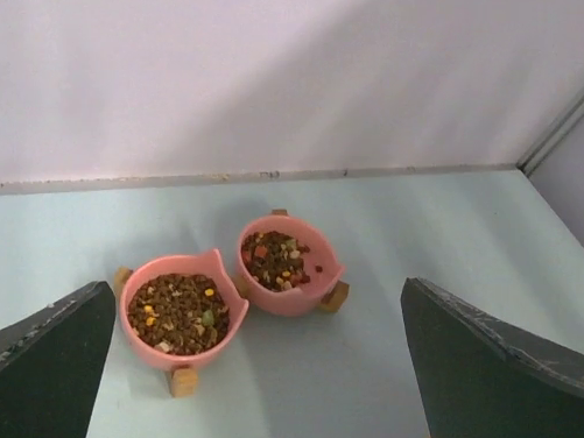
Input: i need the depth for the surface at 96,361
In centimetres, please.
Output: 13cm
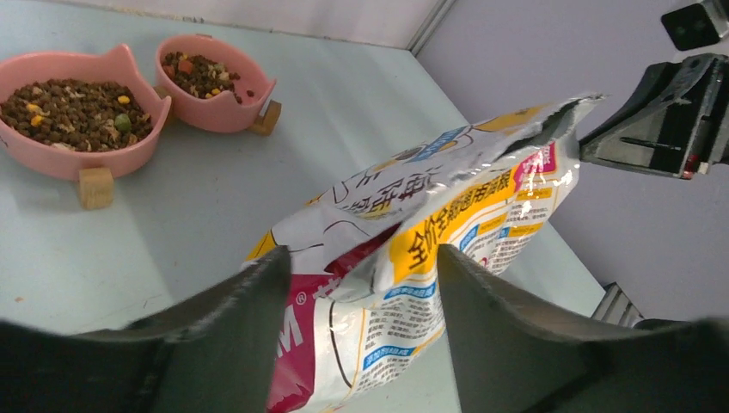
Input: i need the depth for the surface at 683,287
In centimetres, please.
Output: 70cm
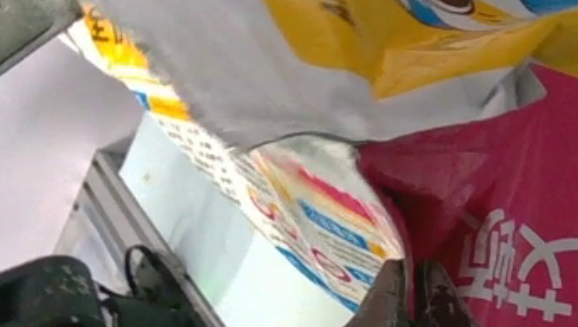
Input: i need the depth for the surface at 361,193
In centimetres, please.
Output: 14cm
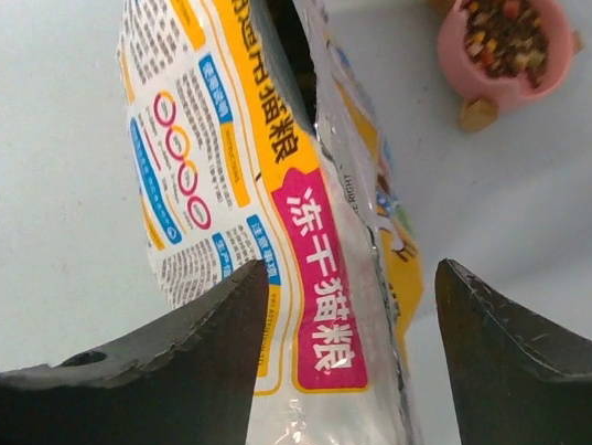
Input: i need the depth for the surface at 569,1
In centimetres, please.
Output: 50cm
